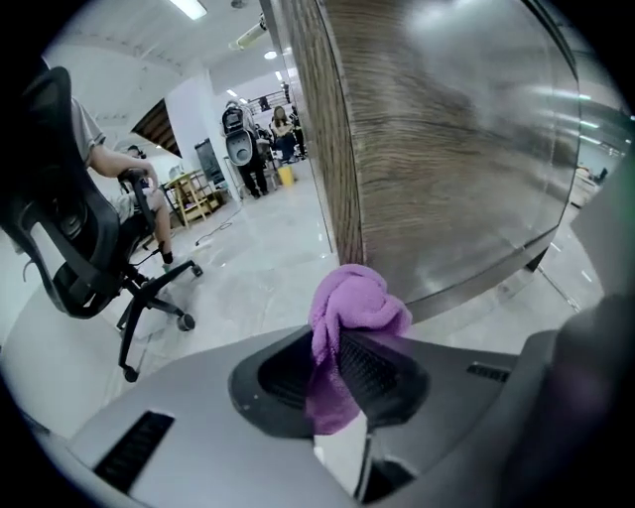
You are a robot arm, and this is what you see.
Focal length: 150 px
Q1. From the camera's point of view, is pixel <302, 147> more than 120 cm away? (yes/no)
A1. Yes

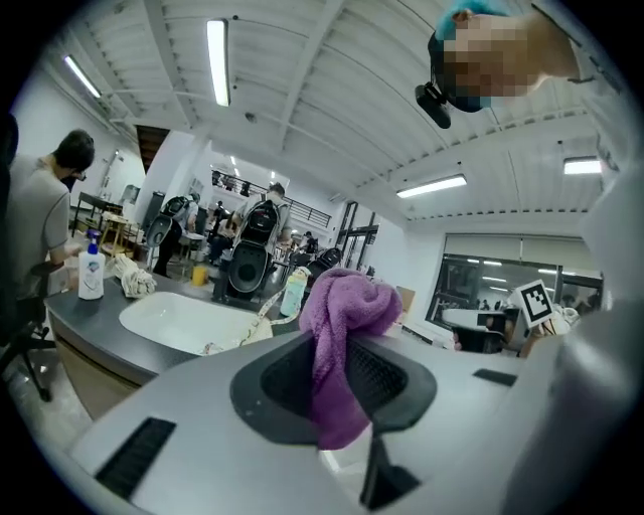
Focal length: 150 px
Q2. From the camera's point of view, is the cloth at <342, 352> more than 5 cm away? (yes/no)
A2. Yes

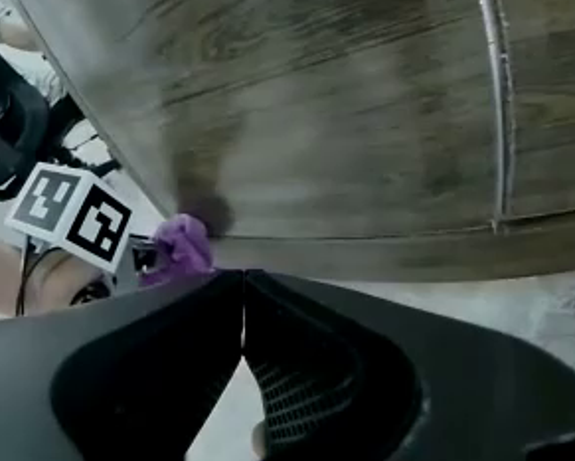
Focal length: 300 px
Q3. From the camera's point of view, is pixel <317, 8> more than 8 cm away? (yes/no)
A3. Yes

